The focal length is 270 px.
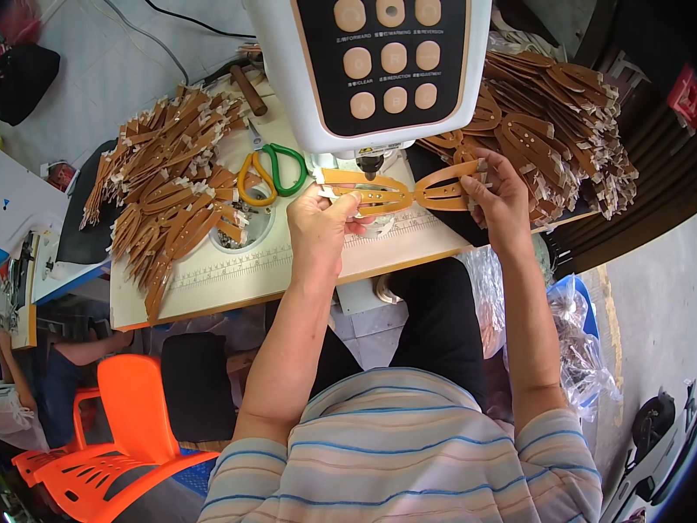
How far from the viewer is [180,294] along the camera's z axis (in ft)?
1.094

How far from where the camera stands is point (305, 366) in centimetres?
28.0

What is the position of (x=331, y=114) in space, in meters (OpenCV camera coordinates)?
(-0.007, -0.065, 0.107)

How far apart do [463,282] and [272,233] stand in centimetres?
38.9

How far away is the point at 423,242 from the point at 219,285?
274 mm

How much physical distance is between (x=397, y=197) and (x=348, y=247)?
85 millimetres

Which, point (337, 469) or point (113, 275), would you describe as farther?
point (113, 275)

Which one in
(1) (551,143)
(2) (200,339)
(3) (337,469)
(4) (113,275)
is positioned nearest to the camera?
(3) (337,469)

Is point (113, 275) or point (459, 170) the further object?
point (113, 275)

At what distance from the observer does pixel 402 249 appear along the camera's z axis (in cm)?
32.6

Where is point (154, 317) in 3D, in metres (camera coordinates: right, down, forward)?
(-0.297, 0.086, 0.328)

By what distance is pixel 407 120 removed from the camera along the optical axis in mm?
117

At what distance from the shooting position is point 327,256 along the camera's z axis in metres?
0.254

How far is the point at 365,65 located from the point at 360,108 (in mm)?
22

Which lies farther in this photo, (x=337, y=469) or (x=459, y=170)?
(x=459, y=170)

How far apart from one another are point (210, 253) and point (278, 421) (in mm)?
243

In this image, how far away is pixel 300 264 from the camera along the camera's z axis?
253 millimetres

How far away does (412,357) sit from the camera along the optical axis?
49.7 cm

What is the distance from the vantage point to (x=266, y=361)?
26.5 centimetres

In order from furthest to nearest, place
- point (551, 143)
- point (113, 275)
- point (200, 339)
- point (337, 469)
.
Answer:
point (200, 339), point (113, 275), point (551, 143), point (337, 469)

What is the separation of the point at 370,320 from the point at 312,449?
2.754 ft

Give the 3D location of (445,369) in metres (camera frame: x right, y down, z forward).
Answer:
(0.179, 0.195, 0.441)

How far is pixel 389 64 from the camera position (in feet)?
0.285
